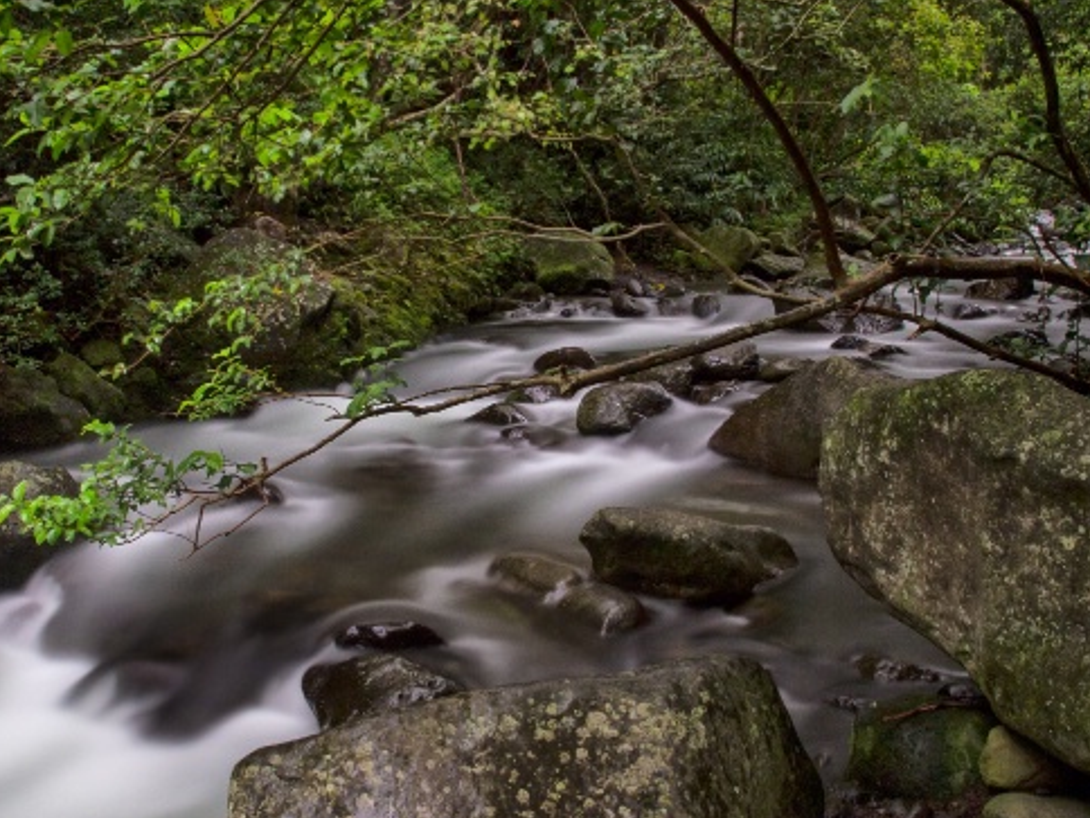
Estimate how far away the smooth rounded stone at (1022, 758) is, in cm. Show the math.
Opposite edges: (986, 736), (1062, 785)
True span ≈ 35.6 cm
Apparent span = √((1062 − 986)² + (785 − 736)²) = 90 px
Focal length ≈ 950 px
Distance from the camera = focal length × true span ÷ apparent span = 950 × 35.6 ÷ 90 = 375.8 cm
